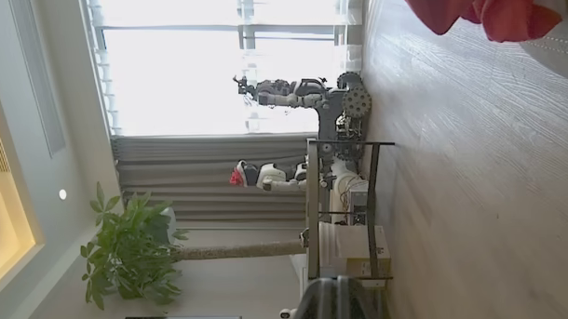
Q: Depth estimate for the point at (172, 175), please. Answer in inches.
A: 176.0in
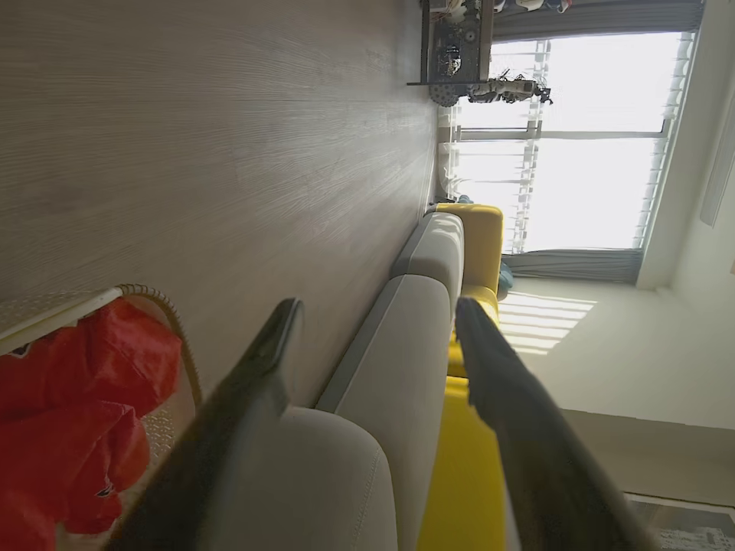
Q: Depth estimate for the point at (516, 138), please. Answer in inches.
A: 148.2in
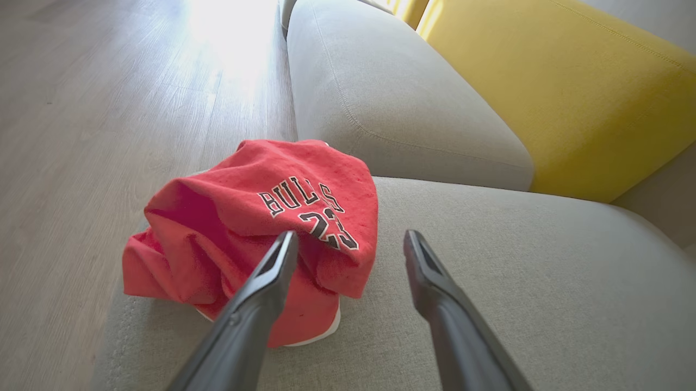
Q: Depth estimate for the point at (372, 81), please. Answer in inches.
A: 26.4in
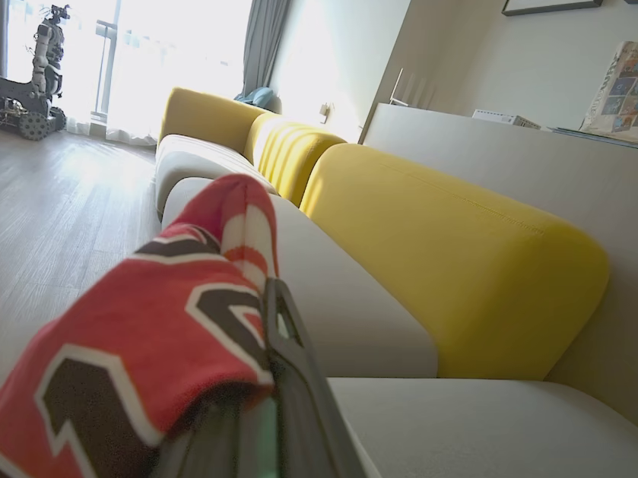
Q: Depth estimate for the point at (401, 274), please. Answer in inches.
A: 44.5in
